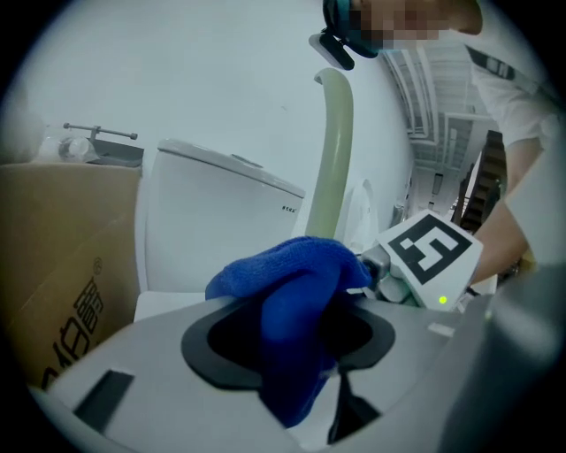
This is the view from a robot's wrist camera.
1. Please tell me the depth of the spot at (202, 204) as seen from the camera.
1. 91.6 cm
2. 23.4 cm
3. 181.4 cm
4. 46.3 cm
2
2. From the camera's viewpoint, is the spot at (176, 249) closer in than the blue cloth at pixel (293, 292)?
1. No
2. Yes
1
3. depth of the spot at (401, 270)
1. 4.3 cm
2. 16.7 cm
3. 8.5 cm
3
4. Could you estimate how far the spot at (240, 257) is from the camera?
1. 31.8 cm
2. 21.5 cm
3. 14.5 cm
1
